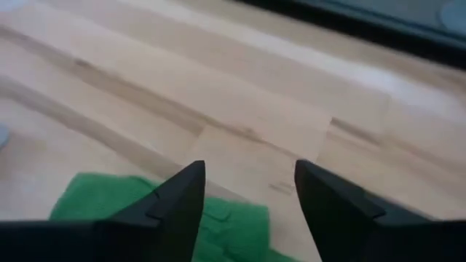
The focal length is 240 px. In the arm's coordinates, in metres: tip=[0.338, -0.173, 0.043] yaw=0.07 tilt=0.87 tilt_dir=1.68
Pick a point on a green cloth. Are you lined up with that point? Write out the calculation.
Green cloth: pixel (108, 193)
Spot straight below the gripper: (251, 198)
Gap right in the picture ≈ -0.075 m
Gap up in the picture ≈ -0.007 m (as if seen from straight overhead; perspective puts the point's pixel above the landing spot)
Picture right, in the arm's axes = (cos(yaw), sin(yaw)) = (cos(0.07), sin(0.07)) = (0.998, 0.070)
Picture up, in the arm's axes = (-sin(yaw), cos(yaw)) = (-0.070, 0.998)
Move = gap right × picture right + gap up × picture up = -0.075 × (0.998, 0.070) + (-0.007) × (-0.070, 0.998) = (-0.074, -0.012) m
Target = tip + move = (0.338, -0.173) + (-0.074, -0.012) = (0.264, -0.185) m
Length of the move = √((-0.074)² + (-0.012)²) = 0.075 m
Lined up (within 0.02 m)? 0.075 ≥ 0.02, so no
